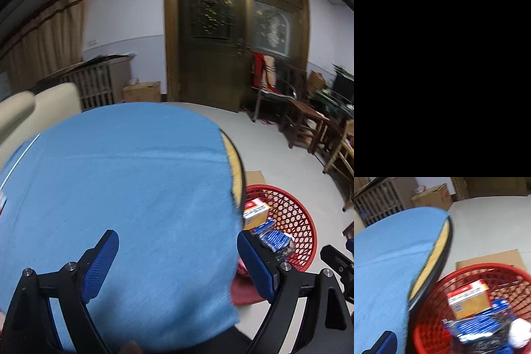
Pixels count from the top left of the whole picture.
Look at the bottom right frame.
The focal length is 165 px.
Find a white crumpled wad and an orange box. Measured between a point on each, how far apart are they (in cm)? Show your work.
White crumpled wad: pixel (521, 332), depth ≈ 29.0 cm
Orange box: pixel (471, 299), depth ≈ 33.2 cm
Difference in the image plane ≈ 11.0 cm
Depth difference = 33.2 − 29.0 = 4.2 cm
Total distance = √(difference in the image plane² + depth difference²) = √(11.0² + 4.2²) = 11.8 cm
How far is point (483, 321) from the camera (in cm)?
27.2
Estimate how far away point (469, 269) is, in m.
0.355
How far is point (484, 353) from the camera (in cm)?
23.8
